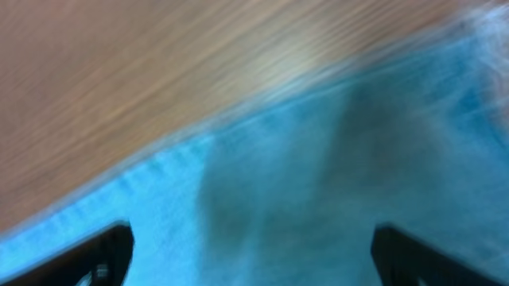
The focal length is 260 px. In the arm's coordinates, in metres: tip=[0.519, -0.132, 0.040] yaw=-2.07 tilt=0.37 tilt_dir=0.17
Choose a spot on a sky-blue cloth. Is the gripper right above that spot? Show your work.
Sky-blue cloth: at (255, 203)
Where the gripper would land: (271, 197)
Error right in the picture ≈ -0.009 m
Error up in the picture ≈ -0.004 m
Picture right, in the arm's axes = (cos(yaw), sin(yaw)) = (cos(-2.07), sin(-2.07)) = (-0.479, -0.878)
Picture up, in the arm's axes = (-sin(yaw), cos(yaw)) = (0.878, -0.479)
Move = error right · picture right + error up · picture up = -0.009 · (-0.479, -0.878) + (-0.004) · (0.878, -0.479) = (0.001, 0.010) m
New position = tip + move = (0.519, -0.132) + (0.001, 0.010) = (0.520, -0.122) m
Distance to move = √(0.001² + 0.010²) = 0.010 m
Lined up (within 0.02 m)? 0.010 < 0.02, so yes
